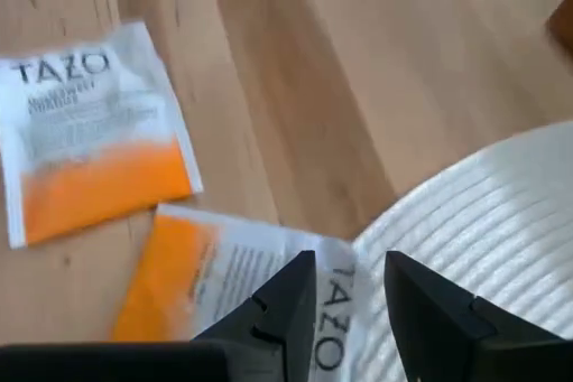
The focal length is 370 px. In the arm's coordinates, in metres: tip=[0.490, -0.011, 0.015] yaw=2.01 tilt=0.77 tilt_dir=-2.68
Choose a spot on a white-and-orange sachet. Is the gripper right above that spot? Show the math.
White-and-orange sachet: at (215, 285)
Going straight down, the gripper lands at: (352, 276)
Offset right in the image ~ -0.046 m
Offset up in the image ~ -0.004 m
Image right, in the arm's axes = (cos(yaw), sin(yaw)) = (cos(2.01), sin(2.01)) = (-0.425, 0.905)
Image up, in the arm's axes = (-sin(yaw), cos(yaw)) = (-0.905, -0.425)
Move = offset right * image right + offset up * image up = -0.046 * (-0.425, 0.905) + (-0.004) * (-0.905, -0.425) = (0.023, -0.040) m
Goal = tip + move = (0.490, -0.011) + (0.023, -0.040) = (0.513, -0.051) m
Distance to move = sqrt(0.023**2 + (-0.040)**2) = 0.046 m
Lined up (within 0.02 m)? 0.046 >= 0.02, so no
